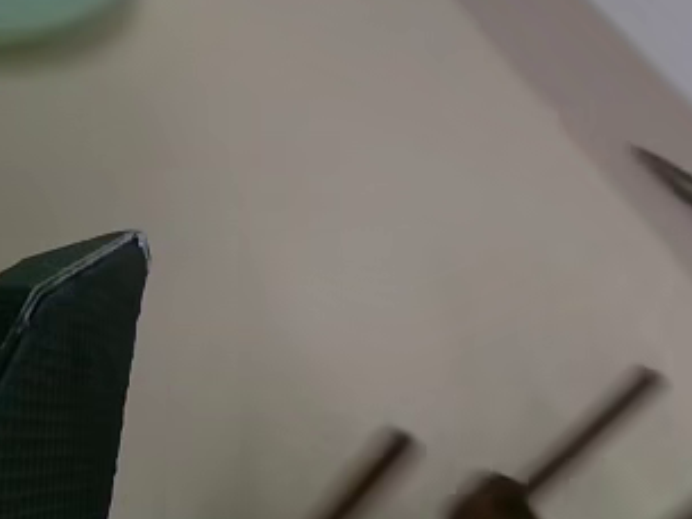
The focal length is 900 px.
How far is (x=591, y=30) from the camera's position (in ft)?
2.31

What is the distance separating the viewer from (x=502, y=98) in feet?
1.82

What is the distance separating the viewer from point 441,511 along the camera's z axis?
0.30m

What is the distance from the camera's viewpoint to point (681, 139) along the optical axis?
63.8 centimetres

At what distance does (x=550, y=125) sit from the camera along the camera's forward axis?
55.9cm

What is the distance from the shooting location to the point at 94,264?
8.7 centimetres

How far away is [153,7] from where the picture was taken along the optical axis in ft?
1.42

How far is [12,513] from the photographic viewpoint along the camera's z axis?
70mm

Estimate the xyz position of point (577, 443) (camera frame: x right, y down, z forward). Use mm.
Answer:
(73, 58, 284)

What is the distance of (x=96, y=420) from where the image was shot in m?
0.09
